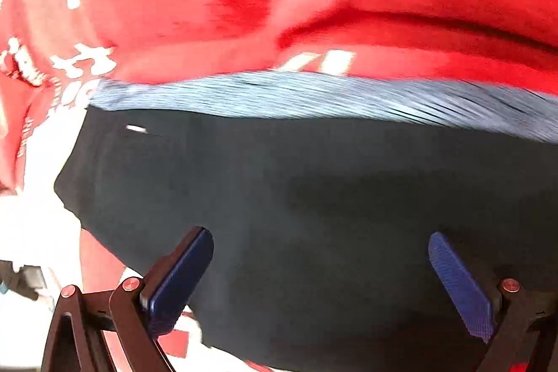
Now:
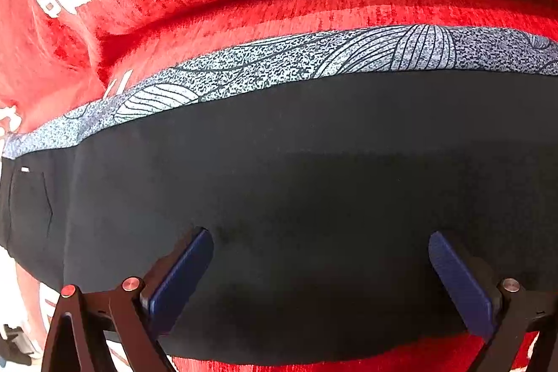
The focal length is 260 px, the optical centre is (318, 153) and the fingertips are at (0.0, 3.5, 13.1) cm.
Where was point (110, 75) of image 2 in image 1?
[295, 45]
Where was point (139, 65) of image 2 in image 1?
[359, 50]
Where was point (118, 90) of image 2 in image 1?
[326, 69]
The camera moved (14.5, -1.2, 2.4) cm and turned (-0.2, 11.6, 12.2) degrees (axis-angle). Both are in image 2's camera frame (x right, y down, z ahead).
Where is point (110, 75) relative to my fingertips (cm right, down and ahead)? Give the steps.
In image 1: (295, 45)
Lens distortion: too large to triangulate
Estimated depth ≈ 19.6 cm
Right of the camera ≈ -21.5 cm
Down from the camera ≈ -8.0 cm
From the fingertips = (right, down, depth) − fingertips = (-21.5, -8.0, 19.6) − (0.0, 3.5, 13.1) = (-21.5, -11.5, 6.5) cm
If I closed now, would that point be between the fingertips? no
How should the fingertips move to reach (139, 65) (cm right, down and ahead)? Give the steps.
In image 1: (359, 50)
Lens distortion: too large to triangulate
Estimated depth ≈ 18.9 cm
Right of the camera ≈ -16.7 cm
Down from the camera ≈ -8.2 cm
From the fingertips = (right, down, depth) − fingertips = (-16.7, -8.2, 18.9) − (0.0, 3.5, 13.1) = (-16.7, -11.7, 5.8) cm
If I closed now, would that point be between the fingertips? no
